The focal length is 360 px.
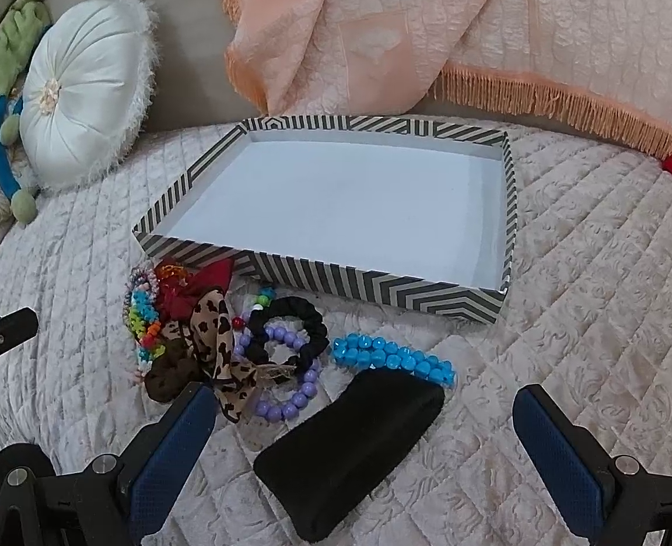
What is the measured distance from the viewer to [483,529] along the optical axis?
0.149 meters

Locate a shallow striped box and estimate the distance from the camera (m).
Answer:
[296, 272], 0.239 m

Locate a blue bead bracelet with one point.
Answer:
(392, 359)

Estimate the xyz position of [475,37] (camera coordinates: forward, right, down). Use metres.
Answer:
(0.335, 0.158, -0.280)

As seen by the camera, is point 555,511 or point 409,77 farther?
point 409,77

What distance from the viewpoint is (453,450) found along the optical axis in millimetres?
179

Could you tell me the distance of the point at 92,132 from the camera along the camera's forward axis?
42.9 centimetres

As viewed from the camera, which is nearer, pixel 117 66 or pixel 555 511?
pixel 555 511

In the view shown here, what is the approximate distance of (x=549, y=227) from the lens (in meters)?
0.279

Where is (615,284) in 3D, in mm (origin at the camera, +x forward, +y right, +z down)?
(241, 238, 8)

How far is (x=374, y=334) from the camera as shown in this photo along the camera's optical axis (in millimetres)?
228

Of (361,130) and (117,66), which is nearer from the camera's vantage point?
(361,130)

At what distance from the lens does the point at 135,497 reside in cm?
5.7

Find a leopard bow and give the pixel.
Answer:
(215,338)

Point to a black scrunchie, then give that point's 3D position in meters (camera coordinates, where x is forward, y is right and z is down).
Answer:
(291, 324), at (0.231, -0.029, 0.033)

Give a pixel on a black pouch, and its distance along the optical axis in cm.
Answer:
[348,461], 14.9 cm

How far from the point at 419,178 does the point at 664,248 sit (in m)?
0.284

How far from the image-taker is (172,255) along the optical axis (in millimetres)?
266

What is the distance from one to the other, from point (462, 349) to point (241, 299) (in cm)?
15.5

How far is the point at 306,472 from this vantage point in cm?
14.5

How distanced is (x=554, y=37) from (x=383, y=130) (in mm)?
250

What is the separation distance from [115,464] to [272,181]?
283 mm
